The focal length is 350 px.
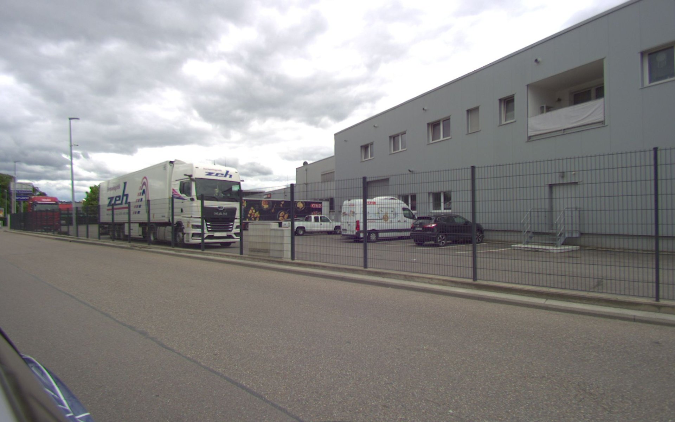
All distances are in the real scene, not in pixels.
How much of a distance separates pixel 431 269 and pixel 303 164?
5388cm

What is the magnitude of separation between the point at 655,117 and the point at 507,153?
6.14 metres

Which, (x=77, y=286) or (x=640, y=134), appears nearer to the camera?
(x=77, y=286)

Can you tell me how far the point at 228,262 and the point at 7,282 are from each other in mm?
5504

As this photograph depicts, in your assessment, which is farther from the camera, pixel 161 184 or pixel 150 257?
pixel 161 184

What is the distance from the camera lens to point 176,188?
52.3ft

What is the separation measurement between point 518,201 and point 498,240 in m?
2.36

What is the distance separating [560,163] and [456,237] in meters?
5.66

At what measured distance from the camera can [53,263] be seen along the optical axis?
13.0m

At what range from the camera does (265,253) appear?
10524mm

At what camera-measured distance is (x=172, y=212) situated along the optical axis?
16.2 m

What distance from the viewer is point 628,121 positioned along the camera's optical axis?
13860 mm

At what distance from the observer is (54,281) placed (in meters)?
8.94

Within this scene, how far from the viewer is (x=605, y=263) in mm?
10491

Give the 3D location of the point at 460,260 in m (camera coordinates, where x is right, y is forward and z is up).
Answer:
(4.18, 11.41, -1.58)

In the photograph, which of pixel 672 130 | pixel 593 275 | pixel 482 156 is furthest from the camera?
pixel 482 156

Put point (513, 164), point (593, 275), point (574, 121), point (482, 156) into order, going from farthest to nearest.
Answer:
point (482, 156) > point (513, 164) > point (574, 121) > point (593, 275)

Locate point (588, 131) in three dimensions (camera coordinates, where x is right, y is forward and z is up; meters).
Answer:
(11.03, 15.12, 3.28)

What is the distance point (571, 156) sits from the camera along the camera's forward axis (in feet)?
51.5

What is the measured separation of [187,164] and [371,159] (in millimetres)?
17100

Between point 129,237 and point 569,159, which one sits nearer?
point 569,159

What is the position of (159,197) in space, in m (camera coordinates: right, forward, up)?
(-8.48, 17.23, 0.58)

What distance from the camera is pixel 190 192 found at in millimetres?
15735
